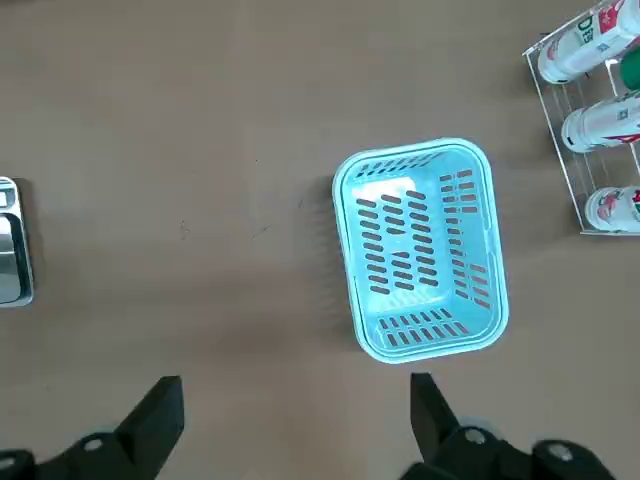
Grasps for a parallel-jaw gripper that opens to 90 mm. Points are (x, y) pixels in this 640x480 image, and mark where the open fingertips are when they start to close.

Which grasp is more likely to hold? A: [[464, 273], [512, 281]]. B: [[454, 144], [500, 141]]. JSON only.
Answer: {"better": "A", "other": "finger_hits_object"}

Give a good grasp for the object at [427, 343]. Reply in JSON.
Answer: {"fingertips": [[320, 200], [357, 224]]}

